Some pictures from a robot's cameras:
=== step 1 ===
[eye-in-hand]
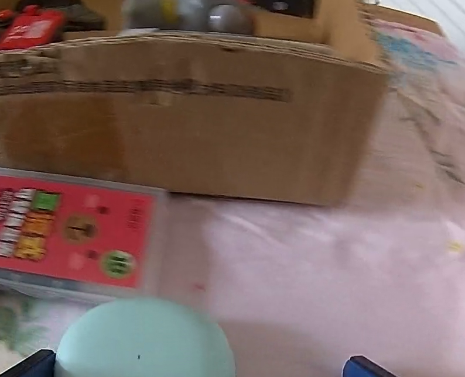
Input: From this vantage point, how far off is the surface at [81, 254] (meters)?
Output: 0.156m
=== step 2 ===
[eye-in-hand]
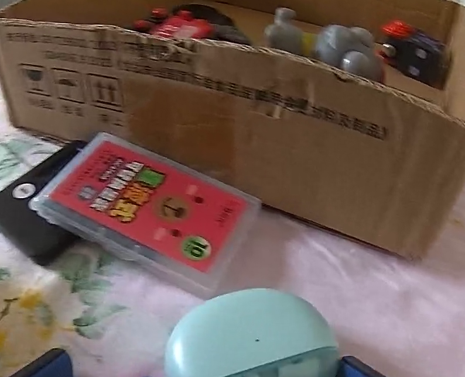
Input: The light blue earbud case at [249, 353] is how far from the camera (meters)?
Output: 0.125m
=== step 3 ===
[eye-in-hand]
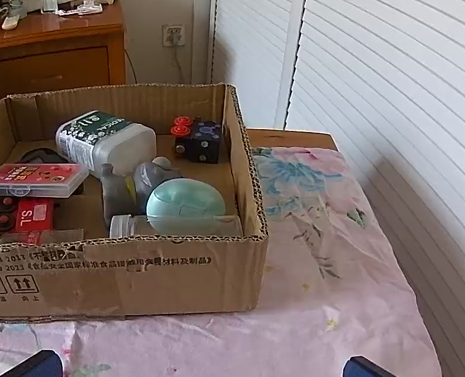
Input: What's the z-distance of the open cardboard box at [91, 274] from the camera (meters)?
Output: 0.263m
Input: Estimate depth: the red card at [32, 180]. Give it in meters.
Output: 0.327m
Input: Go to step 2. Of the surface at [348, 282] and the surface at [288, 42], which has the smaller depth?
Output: the surface at [348, 282]
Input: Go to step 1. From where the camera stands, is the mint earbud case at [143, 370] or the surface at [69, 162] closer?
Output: the mint earbud case at [143, 370]
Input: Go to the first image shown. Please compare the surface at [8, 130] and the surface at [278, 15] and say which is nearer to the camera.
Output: the surface at [8, 130]
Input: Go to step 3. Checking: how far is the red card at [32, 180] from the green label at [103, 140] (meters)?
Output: 0.079m
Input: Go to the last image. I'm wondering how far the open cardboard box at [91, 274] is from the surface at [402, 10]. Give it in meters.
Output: 0.479m
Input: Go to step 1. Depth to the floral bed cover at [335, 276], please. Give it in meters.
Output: 0.173m
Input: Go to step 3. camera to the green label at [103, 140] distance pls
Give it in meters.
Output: 0.381m
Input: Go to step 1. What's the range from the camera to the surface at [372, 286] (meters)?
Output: 0.170m
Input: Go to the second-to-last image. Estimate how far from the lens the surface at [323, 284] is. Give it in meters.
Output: 0.178m
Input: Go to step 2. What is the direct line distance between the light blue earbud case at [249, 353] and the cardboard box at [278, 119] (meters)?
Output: 0.090m
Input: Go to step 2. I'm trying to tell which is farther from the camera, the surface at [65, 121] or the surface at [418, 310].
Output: the surface at [65, 121]
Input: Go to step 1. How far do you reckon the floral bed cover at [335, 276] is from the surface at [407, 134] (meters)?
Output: 0.112m
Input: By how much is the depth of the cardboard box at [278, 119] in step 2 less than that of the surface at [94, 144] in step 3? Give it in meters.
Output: 0.207m
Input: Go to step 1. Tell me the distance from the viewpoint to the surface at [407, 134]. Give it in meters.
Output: 0.239m
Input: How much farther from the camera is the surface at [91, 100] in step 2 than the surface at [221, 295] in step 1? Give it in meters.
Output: 0.042m
